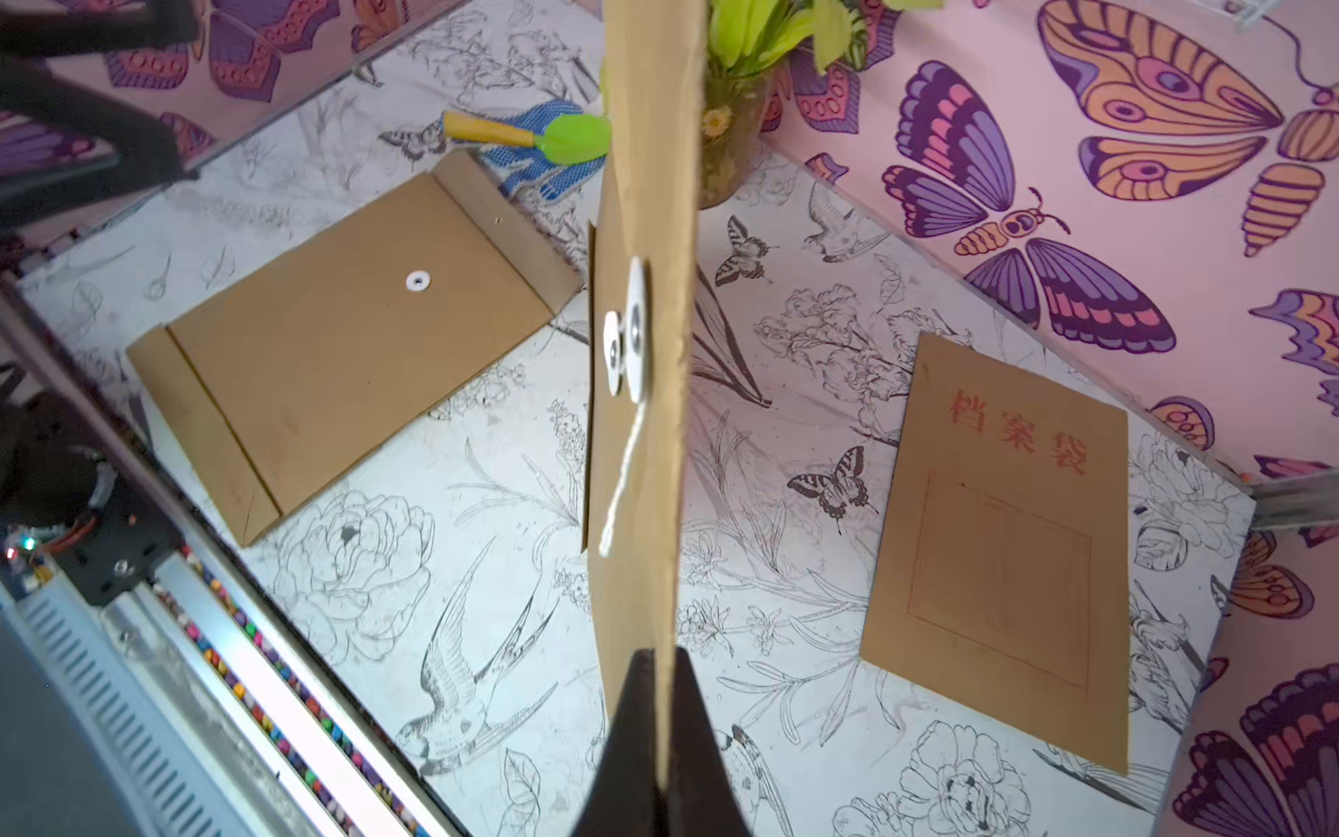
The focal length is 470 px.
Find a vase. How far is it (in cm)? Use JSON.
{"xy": [736, 97], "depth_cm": 45.9}
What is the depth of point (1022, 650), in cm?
43.1
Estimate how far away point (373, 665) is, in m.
0.396
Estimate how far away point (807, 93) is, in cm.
56.2
